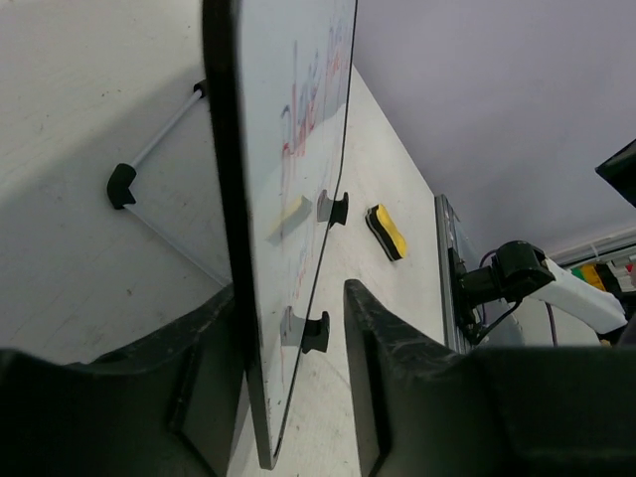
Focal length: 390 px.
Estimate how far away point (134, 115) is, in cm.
23.7
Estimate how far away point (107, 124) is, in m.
0.218
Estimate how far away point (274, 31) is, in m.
0.083
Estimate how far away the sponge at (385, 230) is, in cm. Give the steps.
Actual size ≈ 7.4 cm
Opposite edges: (371, 207), (401, 257)
Size in the image = sqrt((401 - 371)^2 + (257 - 207)^2) = 58 px
Depth = focal length * actual size / size in the image = 390 * 7.4 / 58 = 49.8 cm
